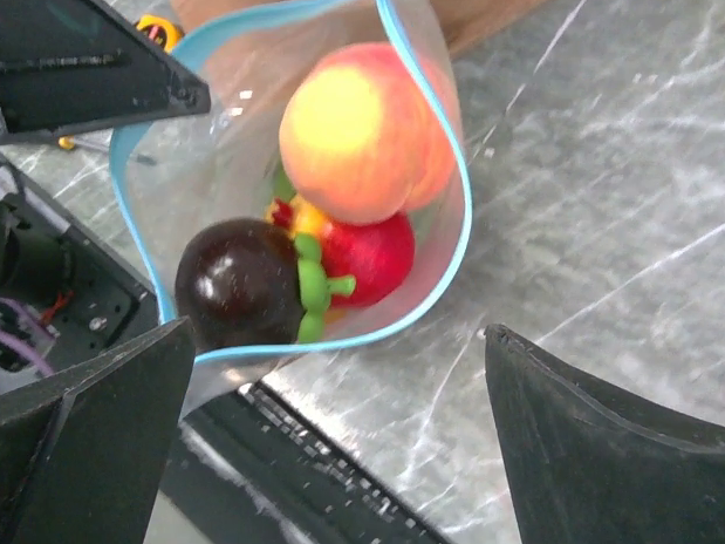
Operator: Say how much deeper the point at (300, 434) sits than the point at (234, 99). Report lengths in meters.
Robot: The point at (300, 434) is farther by 0.176 m.
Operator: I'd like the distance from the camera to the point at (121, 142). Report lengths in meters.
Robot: It's about 0.199 m away.
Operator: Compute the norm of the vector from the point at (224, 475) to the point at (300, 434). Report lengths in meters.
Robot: Roughly 0.071 m.
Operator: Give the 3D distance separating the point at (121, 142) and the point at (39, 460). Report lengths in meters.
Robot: It comes to 0.153 m.
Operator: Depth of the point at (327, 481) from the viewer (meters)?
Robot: Around 0.387 m.
